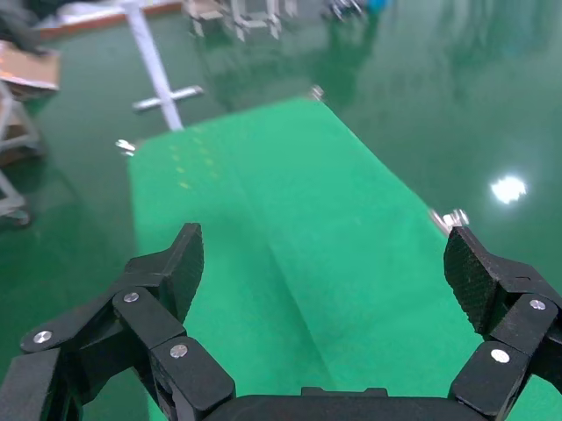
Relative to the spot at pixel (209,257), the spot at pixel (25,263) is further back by 83 centimeters.
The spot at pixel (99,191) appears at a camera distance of 187 centimeters.
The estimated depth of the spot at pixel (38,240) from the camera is 169 centimeters.
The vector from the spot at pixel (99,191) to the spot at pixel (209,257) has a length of 132 centimeters.
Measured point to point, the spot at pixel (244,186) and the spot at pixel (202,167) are 15 centimeters apart.
